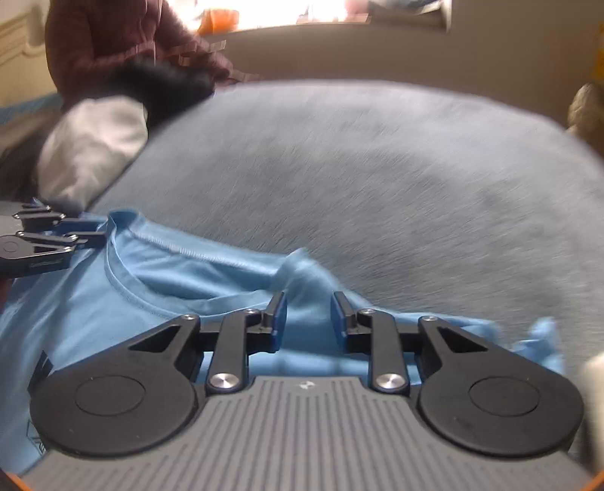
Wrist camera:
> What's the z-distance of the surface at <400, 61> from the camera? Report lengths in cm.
About 103.1 cm
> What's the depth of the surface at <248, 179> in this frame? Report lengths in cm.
About 30.9 cm
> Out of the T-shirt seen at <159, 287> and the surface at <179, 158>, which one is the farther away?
The surface at <179, 158>
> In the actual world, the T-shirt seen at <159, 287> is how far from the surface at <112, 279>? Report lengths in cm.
About 5.7 cm
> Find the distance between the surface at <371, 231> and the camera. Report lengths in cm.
About 23.9 cm
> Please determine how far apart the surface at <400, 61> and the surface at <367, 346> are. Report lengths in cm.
About 131.0 cm
